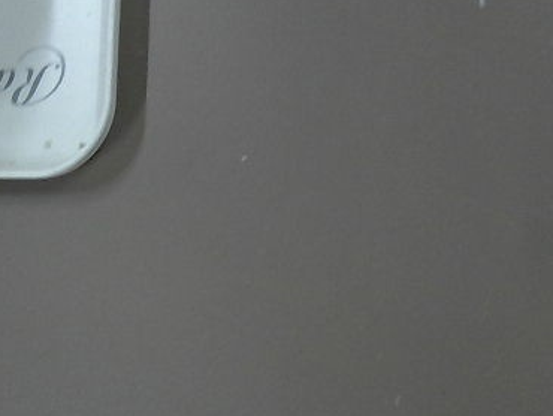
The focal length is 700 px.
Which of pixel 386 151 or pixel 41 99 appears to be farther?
pixel 41 99

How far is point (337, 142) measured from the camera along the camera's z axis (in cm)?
28.0

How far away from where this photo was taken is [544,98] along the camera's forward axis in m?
0.265

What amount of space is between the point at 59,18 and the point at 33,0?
1.6 cm

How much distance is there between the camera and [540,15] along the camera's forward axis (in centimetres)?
26.8

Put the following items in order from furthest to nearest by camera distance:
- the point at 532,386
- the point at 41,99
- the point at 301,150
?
the point at 41,99
the point at 301,150
the point at 532,386

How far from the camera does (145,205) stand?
294 millimetres

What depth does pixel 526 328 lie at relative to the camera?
259mm

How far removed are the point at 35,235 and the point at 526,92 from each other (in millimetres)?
212

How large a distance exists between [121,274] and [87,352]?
0.037m

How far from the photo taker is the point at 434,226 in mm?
269

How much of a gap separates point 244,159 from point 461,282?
0.098m

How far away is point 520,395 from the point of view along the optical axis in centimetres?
25.7

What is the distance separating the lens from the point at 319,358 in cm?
27.3

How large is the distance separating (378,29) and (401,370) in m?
0.134

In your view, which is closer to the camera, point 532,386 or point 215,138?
point 532,386

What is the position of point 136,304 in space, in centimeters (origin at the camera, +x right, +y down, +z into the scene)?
(-5.9, 4.1, 29.1)

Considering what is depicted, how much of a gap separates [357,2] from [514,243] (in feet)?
0.369

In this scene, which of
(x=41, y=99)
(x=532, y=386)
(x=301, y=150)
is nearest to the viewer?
(x=532, y=386)

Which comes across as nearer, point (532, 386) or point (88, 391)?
point (532, 386)

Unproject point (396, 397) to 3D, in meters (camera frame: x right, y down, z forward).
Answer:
(0.045, 0.071, 0.266)

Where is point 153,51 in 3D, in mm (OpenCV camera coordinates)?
(-54, -68, 301)

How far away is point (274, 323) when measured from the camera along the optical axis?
278mm
